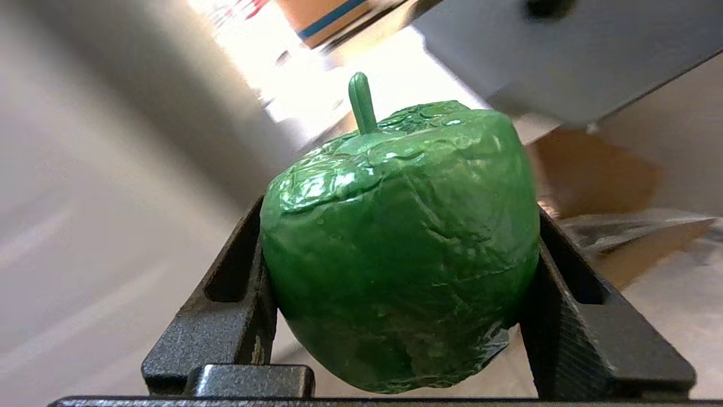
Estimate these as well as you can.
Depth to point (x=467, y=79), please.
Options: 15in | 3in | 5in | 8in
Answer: 15in
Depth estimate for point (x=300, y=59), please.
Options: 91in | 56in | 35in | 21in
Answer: 21in
